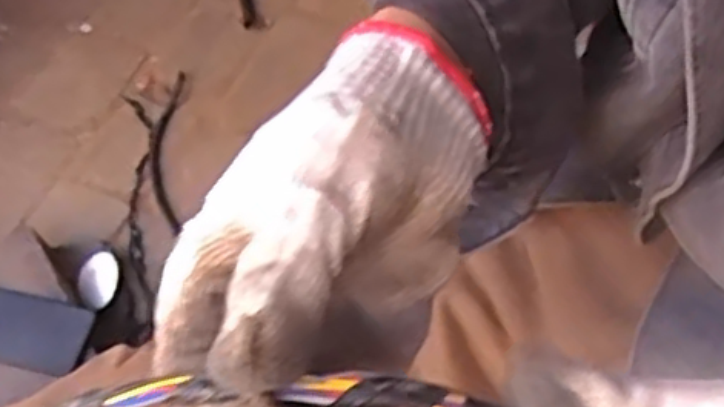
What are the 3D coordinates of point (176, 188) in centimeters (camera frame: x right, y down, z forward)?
(-21.6, -1.7, 110.0)

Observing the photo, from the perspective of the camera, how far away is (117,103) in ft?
3.884

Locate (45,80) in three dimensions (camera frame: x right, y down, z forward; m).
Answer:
(-0.400, -0.155, 1.212)

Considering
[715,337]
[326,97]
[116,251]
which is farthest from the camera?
[116,251]

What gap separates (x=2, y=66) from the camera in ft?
4.060

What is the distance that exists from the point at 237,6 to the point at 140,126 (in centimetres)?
22.5

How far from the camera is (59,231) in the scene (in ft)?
3.541

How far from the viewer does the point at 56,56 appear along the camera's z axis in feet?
4.040

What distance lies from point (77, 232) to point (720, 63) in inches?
36.46

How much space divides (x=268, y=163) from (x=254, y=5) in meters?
0.998

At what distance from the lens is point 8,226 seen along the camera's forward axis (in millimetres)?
1099

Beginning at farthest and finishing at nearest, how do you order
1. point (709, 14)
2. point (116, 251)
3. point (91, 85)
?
point (91, 85) > point (116, 251) > point (709, 14)

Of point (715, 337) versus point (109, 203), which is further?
point (109, 203)

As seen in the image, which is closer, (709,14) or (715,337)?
(709,14)

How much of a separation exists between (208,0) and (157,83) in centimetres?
15.2

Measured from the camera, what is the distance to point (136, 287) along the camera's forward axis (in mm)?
1048

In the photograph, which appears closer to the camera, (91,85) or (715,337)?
(715,337)

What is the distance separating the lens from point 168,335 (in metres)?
0.261

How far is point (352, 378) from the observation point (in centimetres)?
24.0

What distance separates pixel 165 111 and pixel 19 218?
0.210m

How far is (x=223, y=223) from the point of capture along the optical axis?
274mm

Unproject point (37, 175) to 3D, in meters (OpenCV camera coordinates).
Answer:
(-0.384, -0.032, 1.134)
